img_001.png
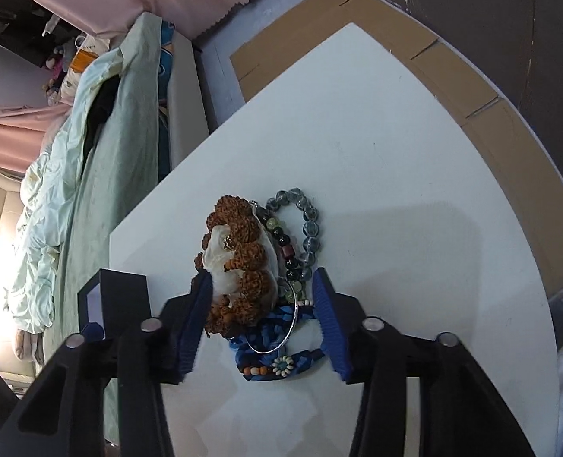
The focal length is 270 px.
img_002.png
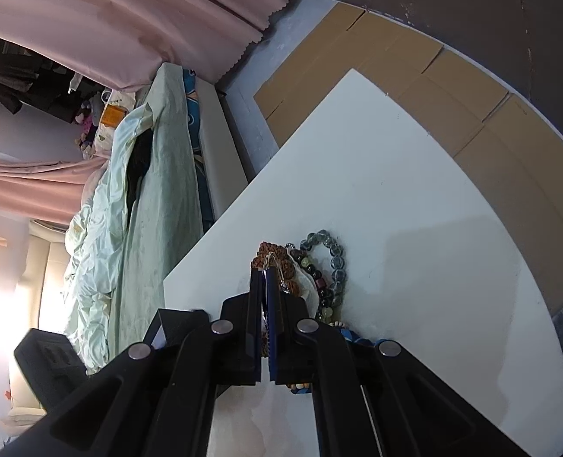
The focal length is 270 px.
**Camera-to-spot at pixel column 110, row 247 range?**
around 29.6 inches

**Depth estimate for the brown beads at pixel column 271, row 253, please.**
around 8.6 inches

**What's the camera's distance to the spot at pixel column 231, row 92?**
around 58.0 inches

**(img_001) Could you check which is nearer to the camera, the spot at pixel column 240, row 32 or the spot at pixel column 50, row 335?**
the spot at pixel column 50, row 335

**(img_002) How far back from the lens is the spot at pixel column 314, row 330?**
around 3.1 inches

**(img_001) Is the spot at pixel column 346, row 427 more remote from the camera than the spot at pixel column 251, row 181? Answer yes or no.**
no

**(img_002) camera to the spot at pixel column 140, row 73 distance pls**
around 45.1 inches

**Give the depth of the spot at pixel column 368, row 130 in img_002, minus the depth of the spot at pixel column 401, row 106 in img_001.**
2.2 inches

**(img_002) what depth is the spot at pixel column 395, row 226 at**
around 6.9 inches

